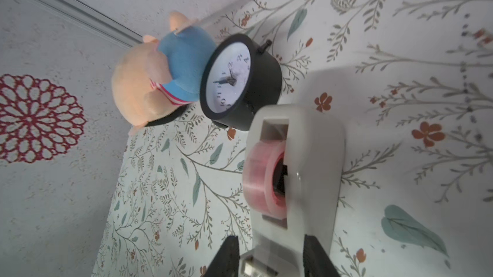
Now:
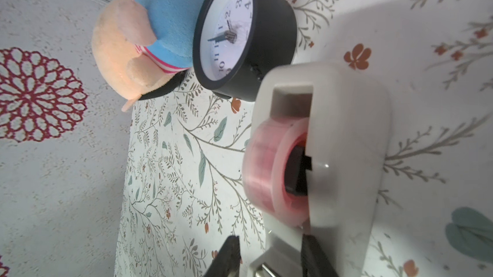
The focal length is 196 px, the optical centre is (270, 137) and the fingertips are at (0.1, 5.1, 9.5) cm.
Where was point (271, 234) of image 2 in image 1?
[259, 234]
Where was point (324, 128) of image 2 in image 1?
[298, 147]
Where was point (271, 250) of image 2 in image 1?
[258, 248]
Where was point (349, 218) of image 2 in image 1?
[318, 218]
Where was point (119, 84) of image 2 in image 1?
[130, 112]
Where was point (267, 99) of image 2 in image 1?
[258, 128]
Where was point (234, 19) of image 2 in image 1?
[235, 68]
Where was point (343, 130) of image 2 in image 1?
[309, 148]
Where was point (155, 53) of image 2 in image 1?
[168, 89]
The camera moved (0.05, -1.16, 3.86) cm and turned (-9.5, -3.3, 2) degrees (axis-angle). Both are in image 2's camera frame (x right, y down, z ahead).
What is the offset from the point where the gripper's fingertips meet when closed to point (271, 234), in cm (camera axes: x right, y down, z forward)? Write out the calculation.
In image 1: (259, 234)
Lens distortion: small
With the camera's turn undone = (259, 234) rotated by (9.5, 3.3, -2) degrees = (273, 196)
Disparity in y = 196 - 234 = -38 px
Pixels from centre = 196 - 137 = 59 px
Depth = (focal length × move down - pixels from centre × move ahead) / disparity = (196 × (-1.16) - 59 × 3.86) / (-38) = (-227.36 - 227.74) / (-38) = -455.1 / (-38) = 12.0 cm
Right of the camera ≈ 0.1 cm
Down from the camera ≈ 5.6 cm
Offset = (right, down, depth) - fingertips = (0.1, 5.6, 12.0) - (0.1, 5.1, 9.5) = (0.0, 0.5, 2.5) cm
Between the fingers? no
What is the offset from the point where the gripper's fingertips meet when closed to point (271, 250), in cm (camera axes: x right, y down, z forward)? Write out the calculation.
In image 1: (258, 248)
Lens distortion: small
With the camera's turn undone = (258, 248) rotated by (9.5, 3.3, -2) degrees = (273, 208)
Disparity in y = 208 - 250 = -42 px
Pixels from centre = 208 - 137 = 71 px
Depth = (focal length × move down - pixels from centre × move ahead) / disparity = (196 × (-1.16) - 71 × 3.86) / (-42) = (-227.36 - 274.06) / (-42) = -501.42 / (-42) = 11.9 cm
Right of the camera ≈ 0.0 cm
Down from the camera ≈ 6.5 cm
Offset = (right, down, depth) - fingertips = (0.0, 6.5, 11.9) - (0.1, 5.1, 9.5) = (-0.1, 1.4, 2.4) cm
Between the fingers? no
